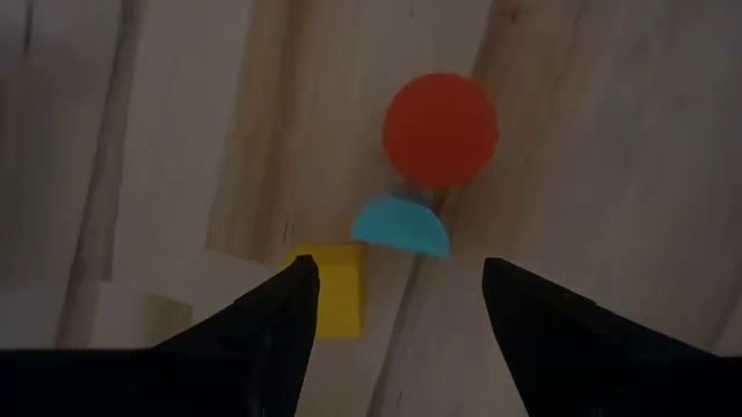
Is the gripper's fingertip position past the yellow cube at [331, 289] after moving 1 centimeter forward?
Nope
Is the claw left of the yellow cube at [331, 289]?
Nope
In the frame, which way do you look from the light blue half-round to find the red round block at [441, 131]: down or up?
Up
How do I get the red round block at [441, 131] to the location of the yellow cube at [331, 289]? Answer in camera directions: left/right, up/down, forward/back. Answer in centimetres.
Left 3.3 centimeters, down 5.0 centimeters and forward 4.2 centimeters
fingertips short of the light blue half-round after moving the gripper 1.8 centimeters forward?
Yep
